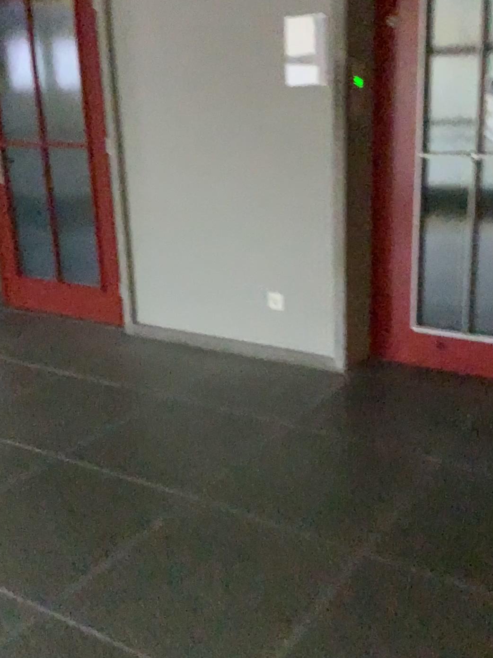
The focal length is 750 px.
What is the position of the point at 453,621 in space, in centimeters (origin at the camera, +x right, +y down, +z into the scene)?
(56, 80, 207)

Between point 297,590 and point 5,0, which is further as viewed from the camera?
point 5,0

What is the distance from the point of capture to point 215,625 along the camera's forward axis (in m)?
2.09

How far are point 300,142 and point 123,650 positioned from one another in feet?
8.05

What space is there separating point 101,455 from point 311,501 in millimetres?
917

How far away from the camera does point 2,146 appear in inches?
195

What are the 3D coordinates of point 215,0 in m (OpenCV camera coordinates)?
(-0.15, -1.62, 3.67)

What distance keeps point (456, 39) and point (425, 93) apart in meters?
0.27

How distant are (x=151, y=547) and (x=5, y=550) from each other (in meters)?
0.47

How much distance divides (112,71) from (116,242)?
965 mm

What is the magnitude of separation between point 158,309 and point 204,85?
1318mm

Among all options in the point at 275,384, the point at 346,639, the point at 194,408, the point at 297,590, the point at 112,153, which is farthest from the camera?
the point at 112,153

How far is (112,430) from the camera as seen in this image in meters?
3.31

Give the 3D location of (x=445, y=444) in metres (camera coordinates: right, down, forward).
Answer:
(0.81, 0.47, 3.06)

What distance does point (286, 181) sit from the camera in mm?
3737

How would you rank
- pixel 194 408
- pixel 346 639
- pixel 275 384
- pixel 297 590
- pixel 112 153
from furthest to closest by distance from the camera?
pixel 112 153 → pixel 275 384 → pixel 194 408 → pixel 297 590 → pixel 346 639

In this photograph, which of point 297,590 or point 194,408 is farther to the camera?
point 194,408

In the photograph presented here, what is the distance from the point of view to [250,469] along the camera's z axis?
115 inches

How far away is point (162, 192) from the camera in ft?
13.8

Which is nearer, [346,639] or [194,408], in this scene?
[346,639]

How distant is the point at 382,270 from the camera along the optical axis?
150 inches

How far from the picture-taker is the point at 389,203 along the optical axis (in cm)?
370

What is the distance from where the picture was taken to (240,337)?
4162 mm
